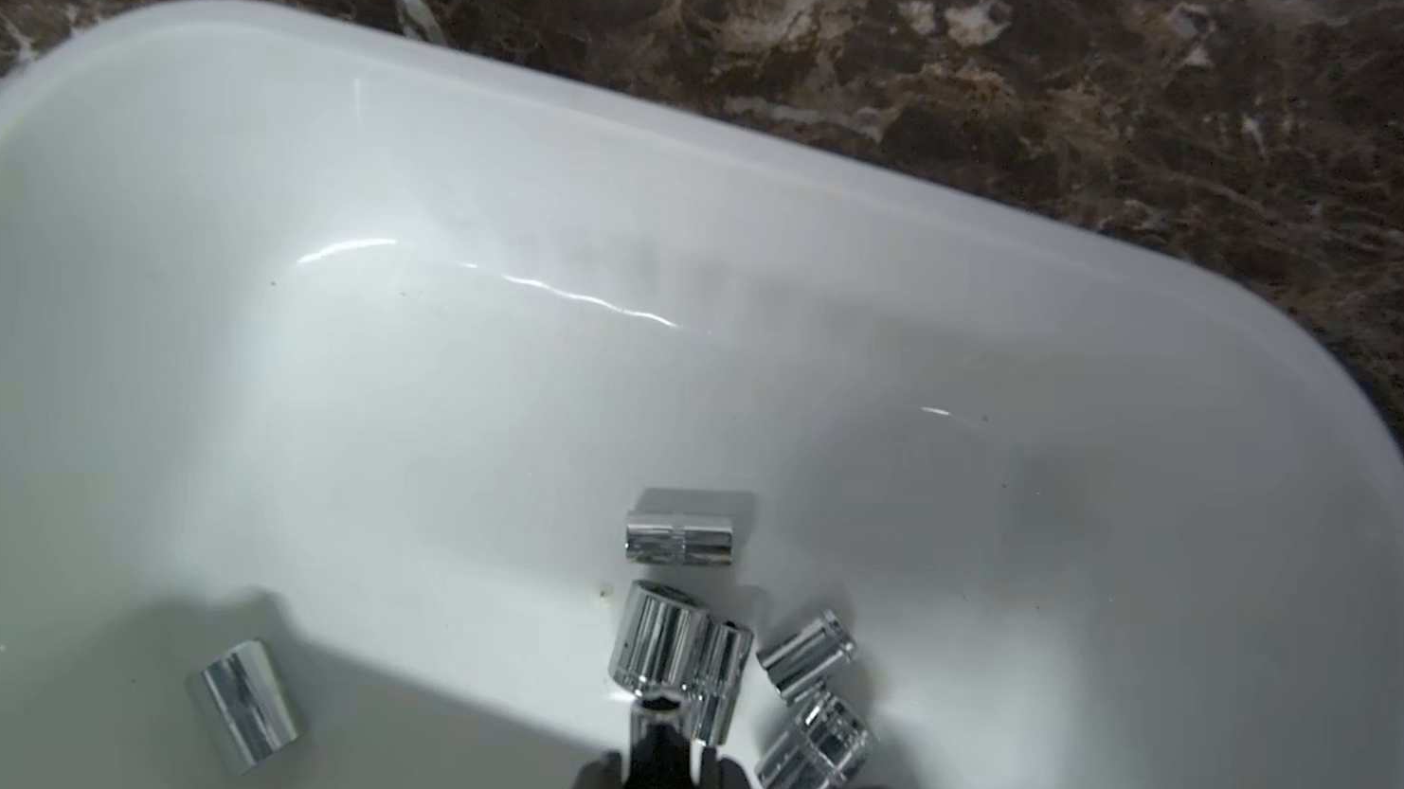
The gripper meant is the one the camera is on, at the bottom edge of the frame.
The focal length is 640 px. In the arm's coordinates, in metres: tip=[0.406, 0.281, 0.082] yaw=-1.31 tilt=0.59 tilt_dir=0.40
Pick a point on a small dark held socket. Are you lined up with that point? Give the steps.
Small dark held socket: pixel (655, 723)
Where the gripper would land: (655, 781)
Offset right in the picture ≈ 0.000 m
Offset up in the picture ≈ 0.007 m
Picture right, in the arm's axes = (cos(yaw), sin(yaw)) = (cos(-1.31), sin(-1.31)) = (0.258, -0.966)
Picture up, in the arm's axes = (-sin(yaw), cos(yaw)) = (0.966, 0.258)
Move = offset right × picture right + offset up × picture up = 0.000 × (0.258, -0.966) + 0.007 × (0.966, 0.258) = (0.007, 0.002) m
New position = tip + move = (0.406, 0.281) + (0.007, 0.002) = (0.413, 0.283) m
Distance to move = √(0.007² + 0.002²) = 0.007 m
Lined up (within 0.02 m)? 0.007 < 0.02, so yes
